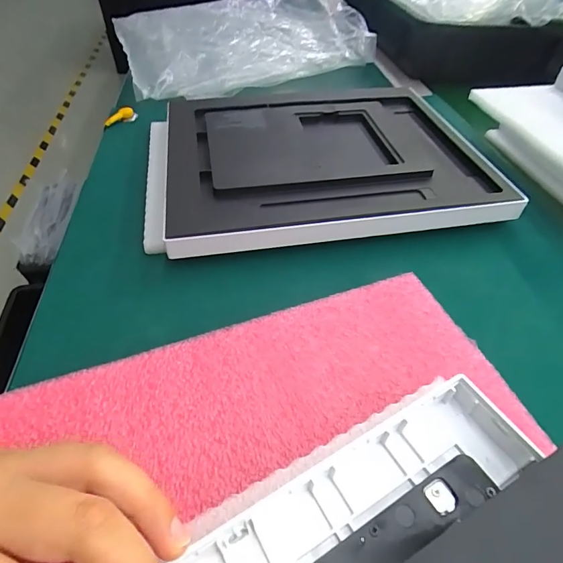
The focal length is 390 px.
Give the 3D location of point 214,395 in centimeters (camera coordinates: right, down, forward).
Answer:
(-3.7, 6.3, 21.4)

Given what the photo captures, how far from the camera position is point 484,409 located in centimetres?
18.5

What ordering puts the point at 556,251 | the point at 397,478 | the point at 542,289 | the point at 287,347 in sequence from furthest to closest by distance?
the point at 556,251, the point at 542,289, the point at 287,347, the point at 397,478

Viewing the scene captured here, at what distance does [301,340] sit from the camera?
0.783 ft

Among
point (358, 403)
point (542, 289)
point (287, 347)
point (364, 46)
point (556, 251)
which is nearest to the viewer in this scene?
point (358, 403)

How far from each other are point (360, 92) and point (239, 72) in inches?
7.33

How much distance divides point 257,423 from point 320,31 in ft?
2.084

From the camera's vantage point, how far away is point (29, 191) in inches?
61.48

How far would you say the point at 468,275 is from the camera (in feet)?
1.018

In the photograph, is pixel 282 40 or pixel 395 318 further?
pixel 282 40

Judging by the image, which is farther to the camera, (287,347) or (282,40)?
(282,40)

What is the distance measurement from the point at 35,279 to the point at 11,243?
10.7 cm

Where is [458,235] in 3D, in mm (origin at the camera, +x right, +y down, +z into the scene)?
(151, -39, 330)

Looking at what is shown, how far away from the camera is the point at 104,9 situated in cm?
217.0

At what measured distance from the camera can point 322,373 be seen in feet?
0.734

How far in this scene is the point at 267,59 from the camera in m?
0.546

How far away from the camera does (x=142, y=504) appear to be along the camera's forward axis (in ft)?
0.460

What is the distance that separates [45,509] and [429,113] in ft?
1.459

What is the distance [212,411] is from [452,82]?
604 millimetres

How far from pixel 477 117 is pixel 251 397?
1.428 feet

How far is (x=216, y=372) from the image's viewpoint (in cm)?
22.3

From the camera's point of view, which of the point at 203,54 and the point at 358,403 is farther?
the point at 203,54

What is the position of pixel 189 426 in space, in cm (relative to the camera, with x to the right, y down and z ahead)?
(-4.8, 7.6, 20.2)
